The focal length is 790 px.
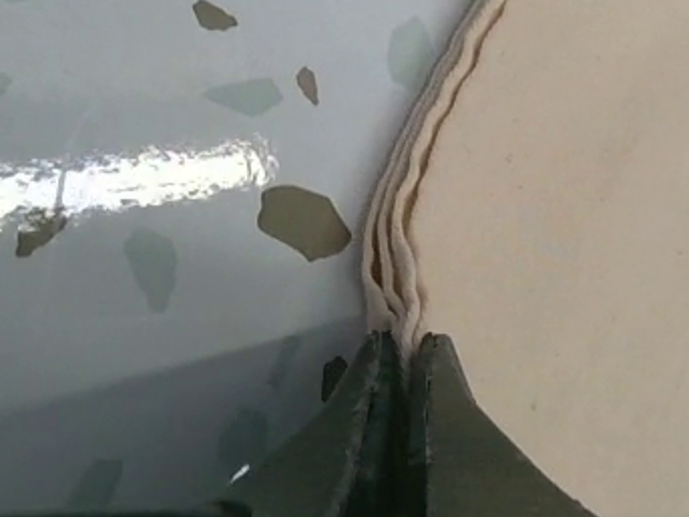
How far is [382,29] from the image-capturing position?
0.15 m

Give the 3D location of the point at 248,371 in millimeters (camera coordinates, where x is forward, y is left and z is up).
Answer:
(142, 16, -19)

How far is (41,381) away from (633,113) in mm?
155

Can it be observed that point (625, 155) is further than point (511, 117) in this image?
Yes

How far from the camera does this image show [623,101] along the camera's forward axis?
0.650ft

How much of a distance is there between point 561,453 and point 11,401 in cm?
12.6

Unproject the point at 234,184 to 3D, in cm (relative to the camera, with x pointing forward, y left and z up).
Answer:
(13.8, 1.9, 1.3)

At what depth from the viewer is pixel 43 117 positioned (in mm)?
119

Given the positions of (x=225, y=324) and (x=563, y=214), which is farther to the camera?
(x=563, y=214)

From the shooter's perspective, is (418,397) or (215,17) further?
(215,17)

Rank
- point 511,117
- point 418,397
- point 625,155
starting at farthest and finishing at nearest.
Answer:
point 625,155 → point 511,117 → point 418,397

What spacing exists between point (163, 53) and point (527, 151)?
0.09 metres

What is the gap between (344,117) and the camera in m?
0.15

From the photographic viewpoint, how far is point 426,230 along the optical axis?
160mm

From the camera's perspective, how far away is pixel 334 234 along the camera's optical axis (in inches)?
5.96

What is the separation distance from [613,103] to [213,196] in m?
0.11

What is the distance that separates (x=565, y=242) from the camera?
0.19 m

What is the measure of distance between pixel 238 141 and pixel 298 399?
48mm

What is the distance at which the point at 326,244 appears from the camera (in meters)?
0.15

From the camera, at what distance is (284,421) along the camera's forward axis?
14.7cm

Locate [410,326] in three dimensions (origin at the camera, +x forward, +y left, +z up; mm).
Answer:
(147, -13, -13)

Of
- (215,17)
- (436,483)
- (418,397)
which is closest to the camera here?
(436,483)

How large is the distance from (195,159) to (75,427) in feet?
0.15
